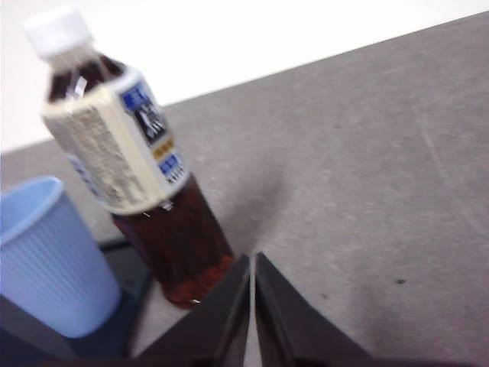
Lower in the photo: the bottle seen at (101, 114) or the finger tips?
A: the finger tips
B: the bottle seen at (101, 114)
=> A: the finger tips
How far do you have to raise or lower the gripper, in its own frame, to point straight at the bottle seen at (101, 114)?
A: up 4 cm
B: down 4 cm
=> A: up 4 cm
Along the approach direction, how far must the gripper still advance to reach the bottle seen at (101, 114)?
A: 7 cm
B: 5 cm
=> A: 7 cm
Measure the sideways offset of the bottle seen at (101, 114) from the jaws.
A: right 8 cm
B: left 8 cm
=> B: left 8 cm
